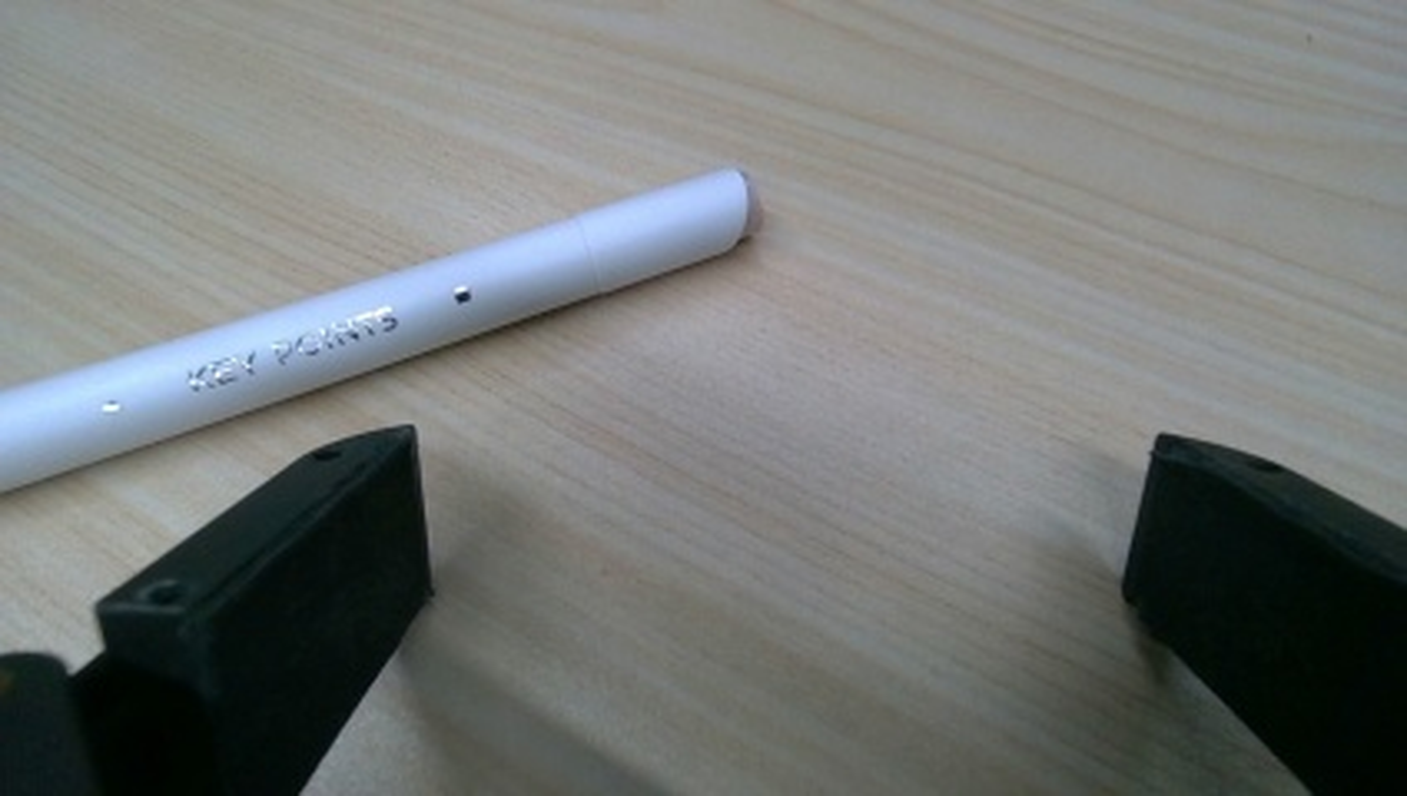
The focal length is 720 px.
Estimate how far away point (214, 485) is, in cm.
10.3
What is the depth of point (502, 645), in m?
0.093
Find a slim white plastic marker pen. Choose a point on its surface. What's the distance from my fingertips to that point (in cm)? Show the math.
Where the fingertips would meet: at (759, 439), depth ~ 11.2 cm
Slim white plastic marker pen: at (101, 409), depth ~ 9.6 cm
Forward = object depth - fingertip depth = 9.6 - 11.2 = -1.6 cm
Right of the fingertips ~ -8.9 cm
Down from the fingertips ~ -0.5 cm
Distance = sqrt(forward**2 + right**2 + down**2) = sqrt((-1.6)**2 + (-8.9)**2 + (-0.5)**2) = 9.1 cm
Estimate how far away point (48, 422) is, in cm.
9.5
